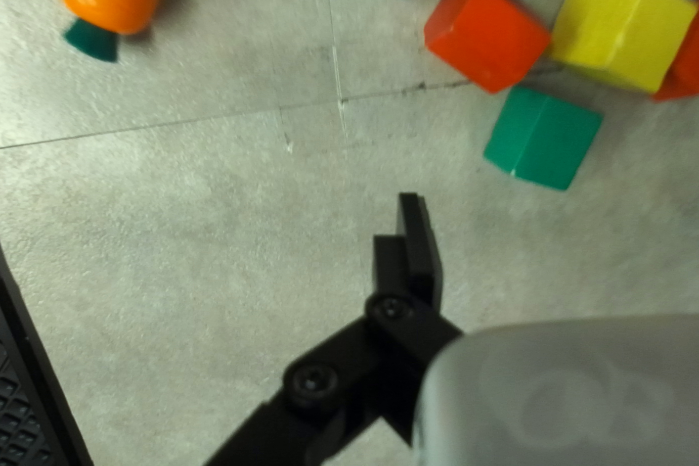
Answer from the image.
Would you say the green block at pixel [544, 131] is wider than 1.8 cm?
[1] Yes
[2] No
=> 1
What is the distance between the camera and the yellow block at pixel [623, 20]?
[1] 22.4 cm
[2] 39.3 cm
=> 1
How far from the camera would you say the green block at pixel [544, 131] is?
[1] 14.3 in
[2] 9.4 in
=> 2
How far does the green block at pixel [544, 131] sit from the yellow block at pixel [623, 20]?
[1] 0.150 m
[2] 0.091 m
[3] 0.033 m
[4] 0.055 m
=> 4
